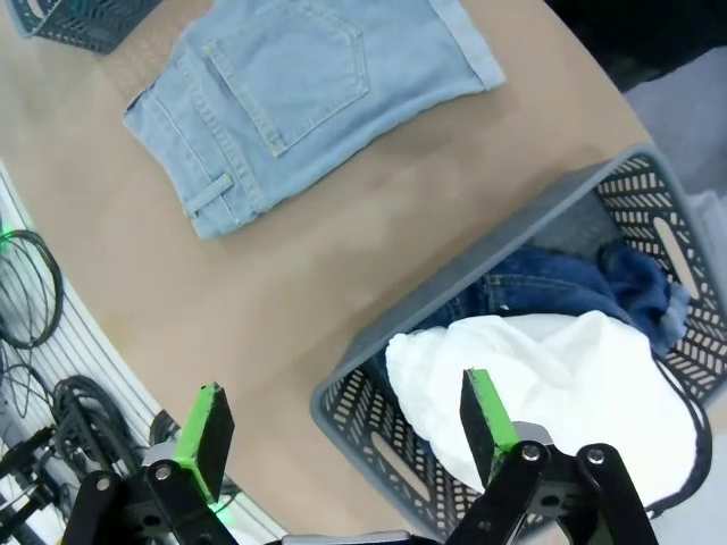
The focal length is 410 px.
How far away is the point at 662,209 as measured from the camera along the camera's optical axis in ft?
0.823

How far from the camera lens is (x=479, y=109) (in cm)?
34.3

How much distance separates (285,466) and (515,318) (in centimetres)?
30.7

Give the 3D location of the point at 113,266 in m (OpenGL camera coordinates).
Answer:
(-0.279, 0.018, -0.403)

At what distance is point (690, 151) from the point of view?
1090 millimetres

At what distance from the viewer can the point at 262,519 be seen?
2.039ft

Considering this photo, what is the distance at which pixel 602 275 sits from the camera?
316mm

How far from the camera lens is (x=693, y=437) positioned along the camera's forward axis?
8.05 inches

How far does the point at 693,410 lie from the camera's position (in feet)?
0.715

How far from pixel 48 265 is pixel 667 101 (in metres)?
1.787

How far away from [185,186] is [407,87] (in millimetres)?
217

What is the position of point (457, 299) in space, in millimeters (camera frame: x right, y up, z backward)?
(73, -13, -320)

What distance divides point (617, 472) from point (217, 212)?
0.349 metres

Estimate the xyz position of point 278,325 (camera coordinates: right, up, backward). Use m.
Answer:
(-0.083, -0.042, -0.397)

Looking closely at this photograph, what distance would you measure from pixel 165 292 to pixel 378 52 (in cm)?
31.7

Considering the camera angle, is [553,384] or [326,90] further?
[326,90]

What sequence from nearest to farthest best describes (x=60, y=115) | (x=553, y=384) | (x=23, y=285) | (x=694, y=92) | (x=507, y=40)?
(x=553, y=384) < (x=507, y=40) < (x=60, y=115) < (x=23, y=285) < (x=694, y=92)

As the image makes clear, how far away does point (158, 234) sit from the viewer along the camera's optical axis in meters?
0.391

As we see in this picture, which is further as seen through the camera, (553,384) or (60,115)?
(60,115)

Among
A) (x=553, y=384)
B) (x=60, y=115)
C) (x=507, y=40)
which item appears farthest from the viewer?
(x=60, y=115)

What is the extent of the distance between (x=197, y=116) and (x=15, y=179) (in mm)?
320

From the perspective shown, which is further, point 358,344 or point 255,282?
point 255,282

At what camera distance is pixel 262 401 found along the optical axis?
0.415m
